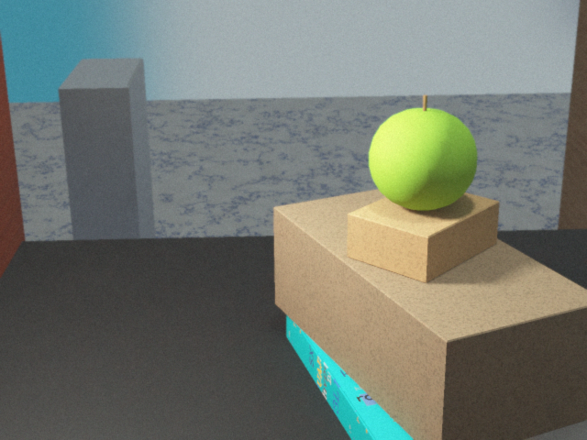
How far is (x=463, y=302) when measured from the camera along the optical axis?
1.903 feet

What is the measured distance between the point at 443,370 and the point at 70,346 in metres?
0.335

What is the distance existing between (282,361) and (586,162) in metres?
2.088

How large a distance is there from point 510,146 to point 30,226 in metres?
1.909

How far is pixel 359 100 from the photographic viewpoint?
4619 mm

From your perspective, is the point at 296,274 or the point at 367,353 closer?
the point at 367,353

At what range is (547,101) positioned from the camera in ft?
14.989

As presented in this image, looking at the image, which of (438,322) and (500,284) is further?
(500,284)

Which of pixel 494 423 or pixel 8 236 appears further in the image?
pixel 8 236

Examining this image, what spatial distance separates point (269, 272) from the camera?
0.882 m

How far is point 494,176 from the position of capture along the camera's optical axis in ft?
11.703

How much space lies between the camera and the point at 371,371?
62.7cm

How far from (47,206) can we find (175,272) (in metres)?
2.544

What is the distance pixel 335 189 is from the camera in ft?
11.333

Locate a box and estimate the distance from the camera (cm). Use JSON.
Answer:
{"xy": [422, 236], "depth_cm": 59.7}

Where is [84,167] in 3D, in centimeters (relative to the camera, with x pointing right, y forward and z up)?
(-38.1, 177.8, 9.6)

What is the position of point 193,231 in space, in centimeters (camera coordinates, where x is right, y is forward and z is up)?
(-31.9, 309.6, -3.6)

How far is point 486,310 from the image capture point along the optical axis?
1.872ft
